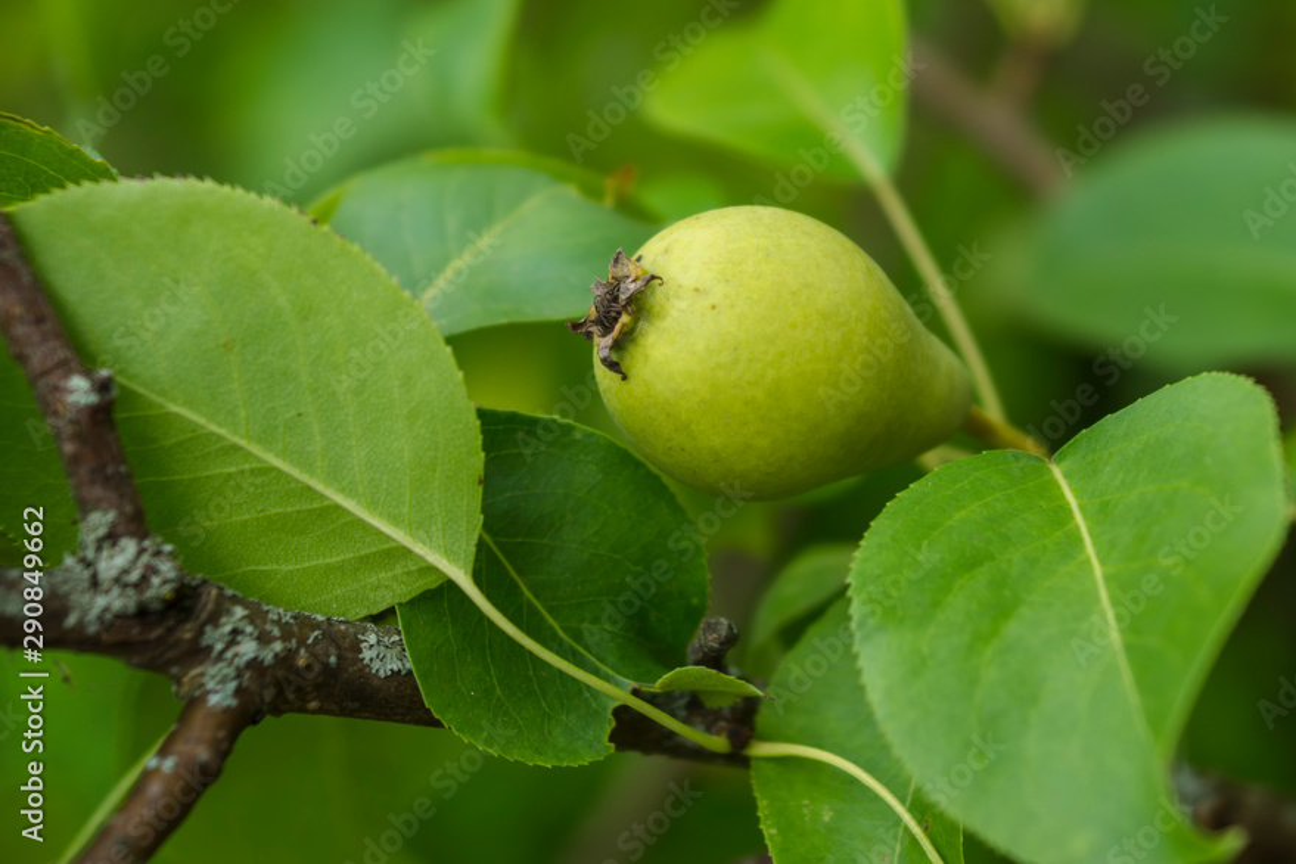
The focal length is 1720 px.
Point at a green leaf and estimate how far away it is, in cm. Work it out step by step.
Position in the image: (264, 392)
Edges: (78, 189), (441, 578)
Span in pixels = √((441 − 78)² + (578 − 189)²) = 532 px
Actual span ≈ 6.1 cm
Depth = focal length × actual span / span in pixels = 1720 × 6.1 / 532 = 19.7 cm
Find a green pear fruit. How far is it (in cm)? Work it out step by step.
Position in the image: (767, 357)
Edges: (569, 322), (967, 407)
Span in pixels = √((967 − 569)² + (407 − 322)²) = 407 px
Actual span ≈ 4.7 cm
Depth = focal length × actual span / span in pixels = 1720 × 4.7 / 407 = 19.9 cm
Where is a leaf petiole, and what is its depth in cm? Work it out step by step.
Position in the image: (577, 671)
Edges: (441, 571), (724, 754)
Span in pixels = √((724 − 441)² + (754 − 571)²) = 337 px
Actual span ≈ 4.0 cm
Depth = focal length × actual span / span in pixels = 1720 × 4.0 / 337 = 20.4 cm
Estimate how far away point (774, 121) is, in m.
0.307
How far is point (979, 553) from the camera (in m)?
0.188
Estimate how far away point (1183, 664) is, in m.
0.168
